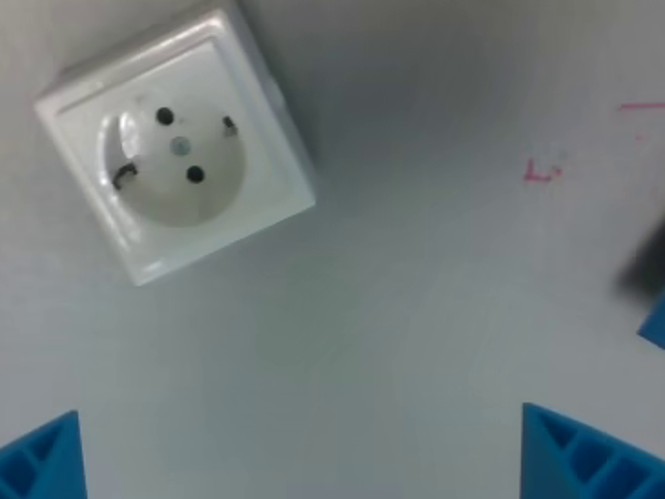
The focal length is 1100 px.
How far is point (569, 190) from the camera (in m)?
0.368
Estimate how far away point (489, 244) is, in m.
0.375
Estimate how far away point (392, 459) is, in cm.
40.7
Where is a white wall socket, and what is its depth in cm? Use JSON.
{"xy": [173, 135], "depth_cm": 32.5}
